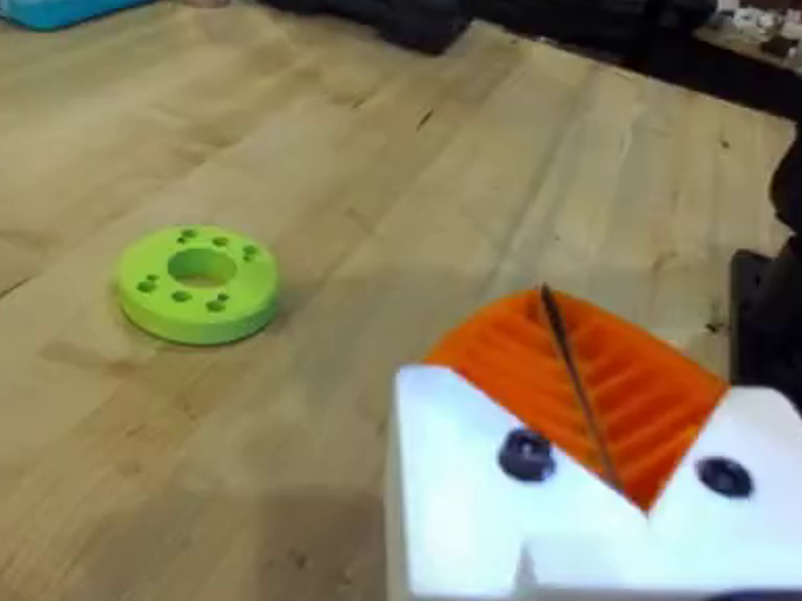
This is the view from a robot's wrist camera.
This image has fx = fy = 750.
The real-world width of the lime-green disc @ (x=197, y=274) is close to 0.084 m.
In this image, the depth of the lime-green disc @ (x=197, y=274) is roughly 0.435 m.
